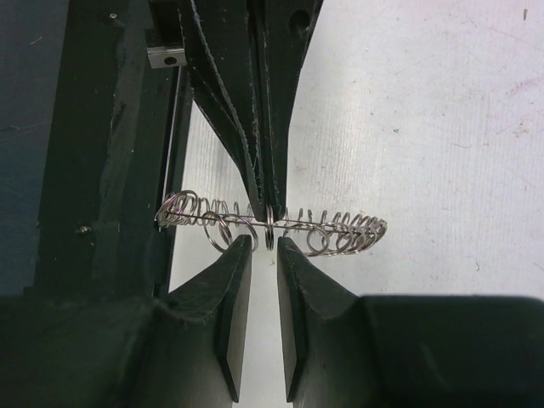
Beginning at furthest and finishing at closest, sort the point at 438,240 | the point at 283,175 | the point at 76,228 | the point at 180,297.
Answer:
1. the point at 76,228
2. the point at 438,240
3. the point at 283,175
4. the point at 180,297

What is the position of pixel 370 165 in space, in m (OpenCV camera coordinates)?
(0.105, -0.039, 0.351)

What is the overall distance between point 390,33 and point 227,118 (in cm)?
29.0

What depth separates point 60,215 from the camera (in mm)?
367

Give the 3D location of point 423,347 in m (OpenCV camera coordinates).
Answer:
(0.014, 0.013, 0.031)

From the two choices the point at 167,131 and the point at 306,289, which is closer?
the point at 306,289

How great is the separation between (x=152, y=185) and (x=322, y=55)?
233mm

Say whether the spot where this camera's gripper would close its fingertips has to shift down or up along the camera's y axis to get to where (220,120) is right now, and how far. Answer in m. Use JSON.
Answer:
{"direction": "up", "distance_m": 0.059}

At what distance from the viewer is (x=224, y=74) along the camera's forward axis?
11.8 cm

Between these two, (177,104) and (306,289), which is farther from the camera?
(177,104)

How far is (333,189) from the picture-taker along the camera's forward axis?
0.352 m

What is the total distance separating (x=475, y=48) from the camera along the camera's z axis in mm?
352

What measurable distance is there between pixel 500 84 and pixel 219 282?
0.391 metres

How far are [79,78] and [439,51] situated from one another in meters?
0.398

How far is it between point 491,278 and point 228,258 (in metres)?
0.331

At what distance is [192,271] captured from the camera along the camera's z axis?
1.168 ft

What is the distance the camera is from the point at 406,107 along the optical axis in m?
0.353

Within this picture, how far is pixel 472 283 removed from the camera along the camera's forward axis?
33.7 cm

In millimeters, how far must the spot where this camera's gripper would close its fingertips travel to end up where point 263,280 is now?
210

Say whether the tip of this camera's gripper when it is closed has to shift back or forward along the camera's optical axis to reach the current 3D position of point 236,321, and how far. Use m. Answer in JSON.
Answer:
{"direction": "back", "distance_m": 0.057}

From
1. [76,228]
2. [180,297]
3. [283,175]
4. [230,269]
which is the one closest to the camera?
[180,297]

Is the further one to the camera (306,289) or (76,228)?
(76,228)

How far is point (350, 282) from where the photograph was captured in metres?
0.344

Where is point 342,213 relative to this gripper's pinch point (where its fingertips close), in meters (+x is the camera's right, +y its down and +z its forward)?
(0.079, -0.007, 0.200)

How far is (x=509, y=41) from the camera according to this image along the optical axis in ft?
1.151

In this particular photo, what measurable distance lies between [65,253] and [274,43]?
35.2 cm

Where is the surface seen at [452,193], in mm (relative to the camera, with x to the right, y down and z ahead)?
(189, -10, 344)
